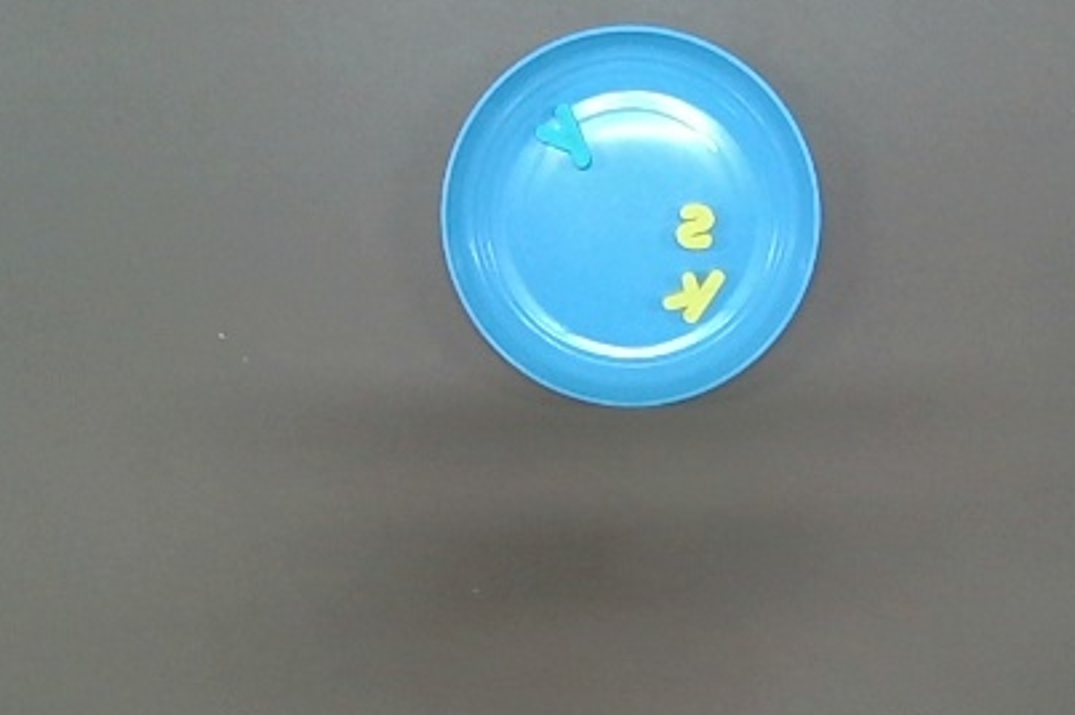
Looking at the picture, what's the actual width of the blue plate @ (628, 196)? Measure in centimetres.

19.6

Can you tell how far the blue plate @ (628, 196) is from the camera? Measure in centimetres.

55.4

